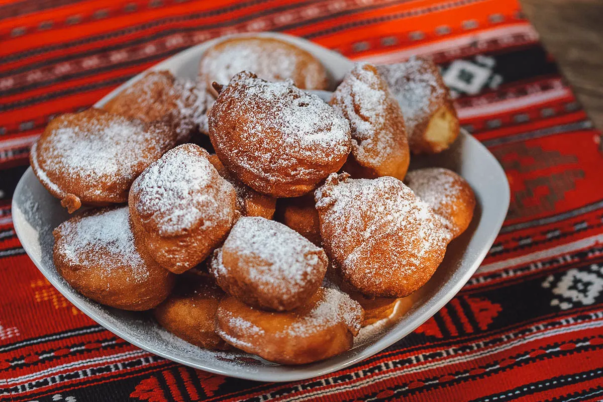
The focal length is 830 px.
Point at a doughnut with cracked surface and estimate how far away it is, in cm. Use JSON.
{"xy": [293, 327], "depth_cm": 38.2}
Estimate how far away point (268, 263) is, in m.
0.378
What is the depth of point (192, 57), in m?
0.533
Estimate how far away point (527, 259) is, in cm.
50.5
